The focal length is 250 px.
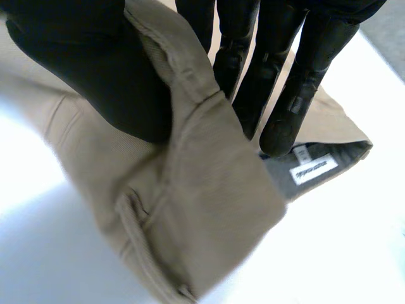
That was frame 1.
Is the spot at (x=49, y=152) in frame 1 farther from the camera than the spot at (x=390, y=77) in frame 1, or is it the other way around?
spot at (x=390, y=77) in frame 1
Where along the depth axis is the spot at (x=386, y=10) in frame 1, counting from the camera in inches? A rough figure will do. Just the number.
21
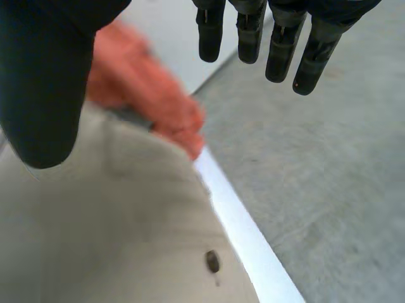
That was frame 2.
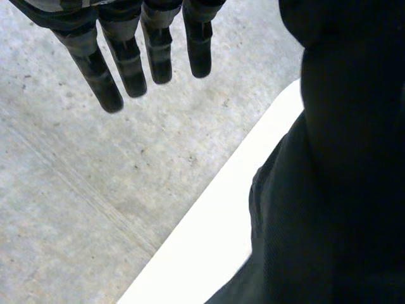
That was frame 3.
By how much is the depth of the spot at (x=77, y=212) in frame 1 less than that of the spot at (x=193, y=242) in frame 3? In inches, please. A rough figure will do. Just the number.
9
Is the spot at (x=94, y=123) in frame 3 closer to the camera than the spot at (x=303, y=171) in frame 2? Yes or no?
Yes.
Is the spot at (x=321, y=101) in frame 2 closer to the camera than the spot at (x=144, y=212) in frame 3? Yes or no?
No.
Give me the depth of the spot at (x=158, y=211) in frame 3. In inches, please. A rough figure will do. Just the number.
21
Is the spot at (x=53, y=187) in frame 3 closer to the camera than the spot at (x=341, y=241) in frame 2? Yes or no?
Yes.
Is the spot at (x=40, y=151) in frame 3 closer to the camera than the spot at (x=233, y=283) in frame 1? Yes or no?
No.
